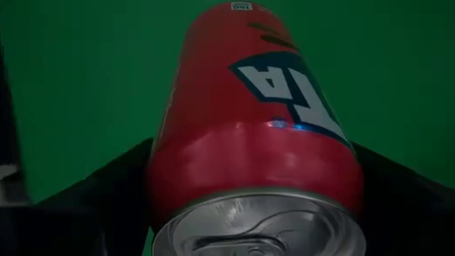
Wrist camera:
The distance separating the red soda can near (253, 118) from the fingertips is 0.041 m.
